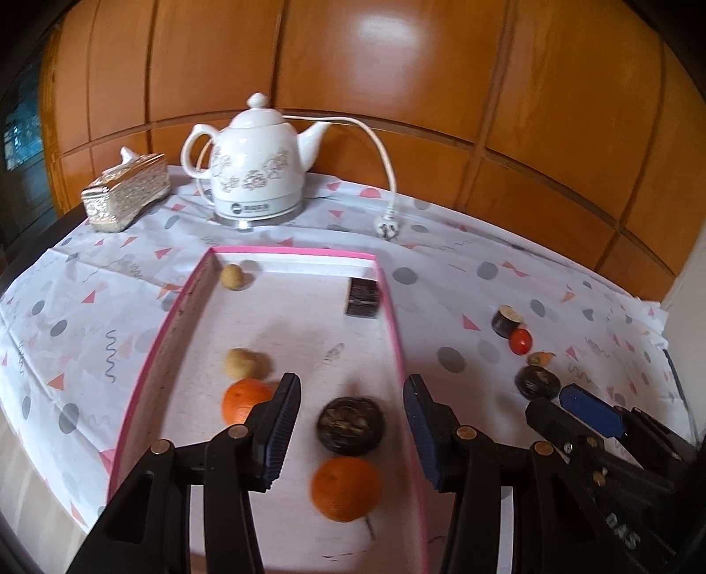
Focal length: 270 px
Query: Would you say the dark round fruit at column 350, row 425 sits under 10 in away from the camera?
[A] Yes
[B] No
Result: [A] Yes
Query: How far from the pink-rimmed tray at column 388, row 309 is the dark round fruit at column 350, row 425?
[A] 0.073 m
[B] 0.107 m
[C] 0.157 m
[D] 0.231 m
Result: [B] 0.107 m
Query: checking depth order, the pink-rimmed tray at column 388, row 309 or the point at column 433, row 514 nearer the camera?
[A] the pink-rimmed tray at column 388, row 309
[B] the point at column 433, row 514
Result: [B] the point at column 433, row 514
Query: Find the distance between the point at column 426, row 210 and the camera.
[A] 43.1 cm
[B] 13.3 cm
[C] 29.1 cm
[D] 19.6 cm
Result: [A] 43.1 cm
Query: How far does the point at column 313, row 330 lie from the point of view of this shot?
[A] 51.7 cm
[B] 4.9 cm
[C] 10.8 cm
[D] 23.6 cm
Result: [D] 23.6 cm
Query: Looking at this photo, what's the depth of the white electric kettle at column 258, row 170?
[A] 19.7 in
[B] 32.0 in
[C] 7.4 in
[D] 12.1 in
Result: [D] 12.1 in
